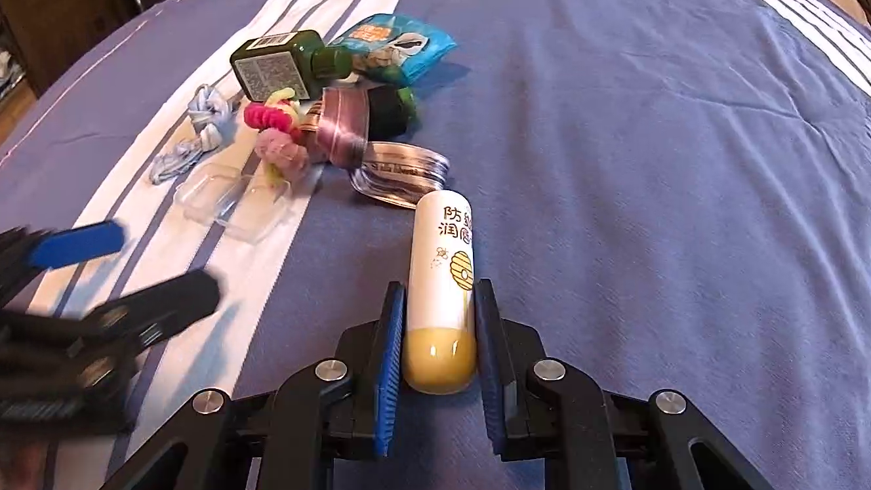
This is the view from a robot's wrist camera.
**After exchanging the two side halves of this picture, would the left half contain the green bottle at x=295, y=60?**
no

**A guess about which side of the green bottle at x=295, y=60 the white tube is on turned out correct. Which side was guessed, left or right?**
right

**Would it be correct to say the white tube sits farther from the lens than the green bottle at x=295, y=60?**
no

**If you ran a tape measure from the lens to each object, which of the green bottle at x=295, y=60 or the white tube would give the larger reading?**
the green bottle

